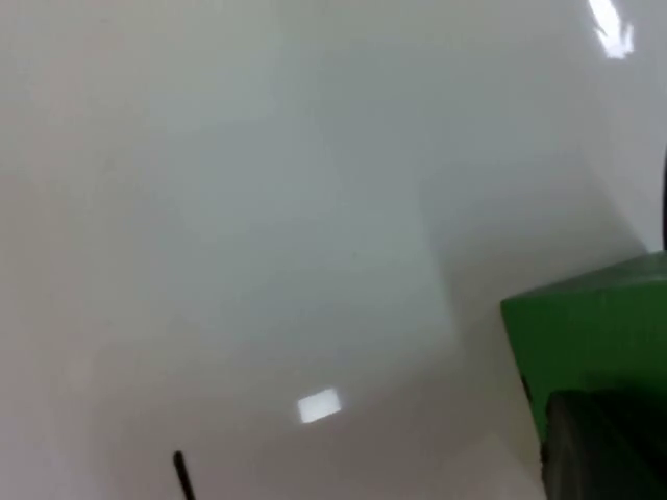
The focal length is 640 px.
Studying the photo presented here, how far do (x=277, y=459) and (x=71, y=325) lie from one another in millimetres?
48

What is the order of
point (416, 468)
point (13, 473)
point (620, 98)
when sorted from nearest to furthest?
point (13, 473) → point (416, 468) → point (620, 98)

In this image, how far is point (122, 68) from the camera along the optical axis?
13.2 centimetres

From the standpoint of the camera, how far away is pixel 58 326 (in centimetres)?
12.0

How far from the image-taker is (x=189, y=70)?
136 mm

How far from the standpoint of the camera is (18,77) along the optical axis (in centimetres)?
12.5

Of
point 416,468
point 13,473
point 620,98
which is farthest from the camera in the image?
point 620,98

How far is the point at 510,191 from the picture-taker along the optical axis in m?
0.16

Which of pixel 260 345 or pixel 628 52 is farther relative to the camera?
pixel 628 52

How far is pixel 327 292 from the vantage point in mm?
138

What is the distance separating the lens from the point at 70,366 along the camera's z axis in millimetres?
120

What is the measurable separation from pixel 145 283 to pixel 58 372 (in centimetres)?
2.2

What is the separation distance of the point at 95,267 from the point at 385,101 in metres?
0.07

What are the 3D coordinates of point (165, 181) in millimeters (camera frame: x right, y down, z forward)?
(-35, -16, 131)

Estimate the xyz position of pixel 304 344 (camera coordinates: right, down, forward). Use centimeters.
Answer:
(-0.7, 1.8, 13.5)

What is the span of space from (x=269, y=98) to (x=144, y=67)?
0.087 ft

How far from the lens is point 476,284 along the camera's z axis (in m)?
0.15

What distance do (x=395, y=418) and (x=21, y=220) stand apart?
0.279 ft

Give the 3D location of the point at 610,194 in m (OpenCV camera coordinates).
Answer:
(0.071, -0.018, 0.168)

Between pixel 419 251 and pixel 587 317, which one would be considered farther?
pixel 419 251

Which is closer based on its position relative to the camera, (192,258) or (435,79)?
(192,258)

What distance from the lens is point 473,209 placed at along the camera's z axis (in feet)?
0.50

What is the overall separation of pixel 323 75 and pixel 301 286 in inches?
1.93
